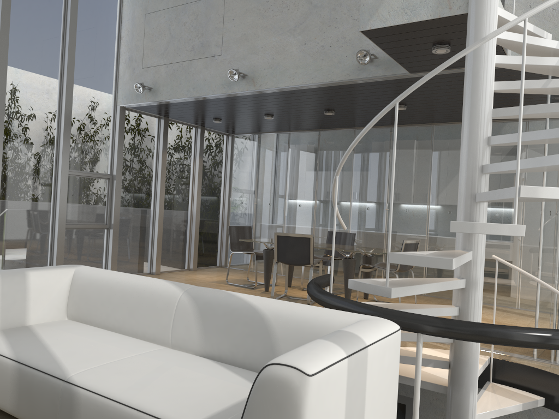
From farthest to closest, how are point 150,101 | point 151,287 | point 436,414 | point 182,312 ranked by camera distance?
point 150,101 > point 436,414 > point 151,287 > point 182,312

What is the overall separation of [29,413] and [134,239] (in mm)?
5746

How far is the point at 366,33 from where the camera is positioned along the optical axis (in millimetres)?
3956

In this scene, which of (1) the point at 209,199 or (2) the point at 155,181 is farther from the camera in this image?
(1) the point at 209,199

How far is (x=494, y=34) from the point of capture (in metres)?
2.51

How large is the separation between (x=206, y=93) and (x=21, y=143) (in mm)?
2506

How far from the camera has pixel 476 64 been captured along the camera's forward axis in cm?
338

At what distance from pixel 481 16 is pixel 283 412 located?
3.03 meters

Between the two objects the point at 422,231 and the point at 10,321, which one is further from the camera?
the point at 422,231

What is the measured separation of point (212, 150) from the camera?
947cm

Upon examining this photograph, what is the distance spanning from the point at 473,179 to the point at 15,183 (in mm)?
5615

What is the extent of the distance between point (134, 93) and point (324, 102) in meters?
2.91

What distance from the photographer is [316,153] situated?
8674 millimetres

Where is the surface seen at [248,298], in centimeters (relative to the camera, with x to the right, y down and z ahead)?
(-17, 49, 268)

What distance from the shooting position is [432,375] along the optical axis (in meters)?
3.73

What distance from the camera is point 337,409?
1.72 metres

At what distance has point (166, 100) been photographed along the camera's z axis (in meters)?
6.91

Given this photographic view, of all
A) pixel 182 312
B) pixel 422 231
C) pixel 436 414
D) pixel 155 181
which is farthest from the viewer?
pixel 155 181

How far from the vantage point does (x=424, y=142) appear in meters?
7.66

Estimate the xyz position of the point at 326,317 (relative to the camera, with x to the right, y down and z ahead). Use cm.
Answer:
(23, 53, 237)

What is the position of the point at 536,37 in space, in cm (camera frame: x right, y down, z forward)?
(191, -128, 360)

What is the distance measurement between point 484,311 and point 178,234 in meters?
5.21

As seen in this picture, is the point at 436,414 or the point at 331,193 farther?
the point at 331,193
